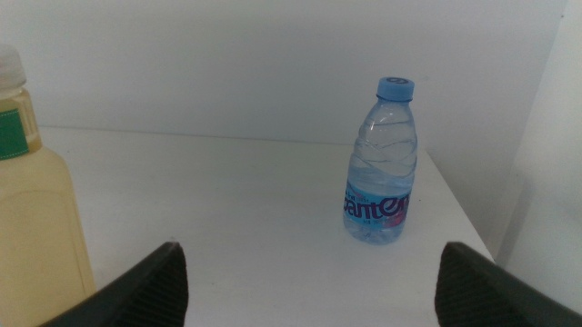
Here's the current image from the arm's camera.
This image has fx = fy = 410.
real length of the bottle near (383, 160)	161 millimeters
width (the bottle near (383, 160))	58 millimeters
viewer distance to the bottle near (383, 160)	370 millimeters
